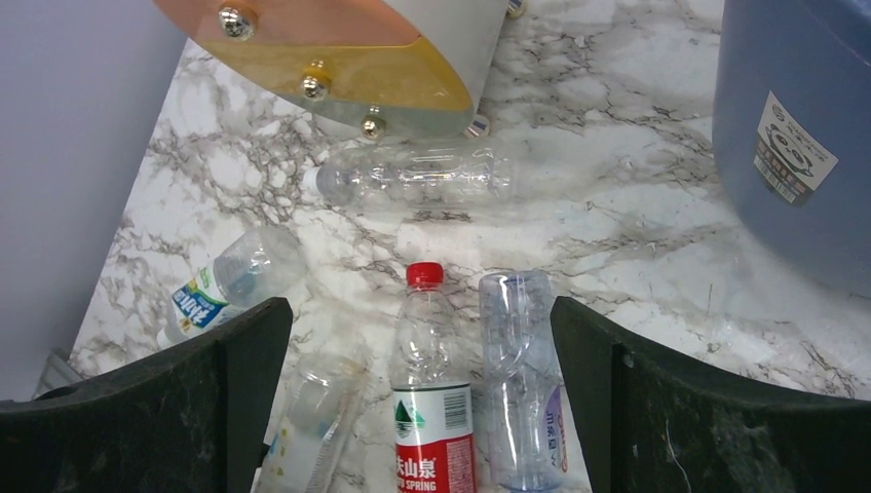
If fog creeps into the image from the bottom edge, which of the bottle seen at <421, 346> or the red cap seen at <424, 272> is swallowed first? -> the bottle
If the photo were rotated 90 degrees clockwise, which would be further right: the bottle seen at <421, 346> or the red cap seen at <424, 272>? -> the red cap
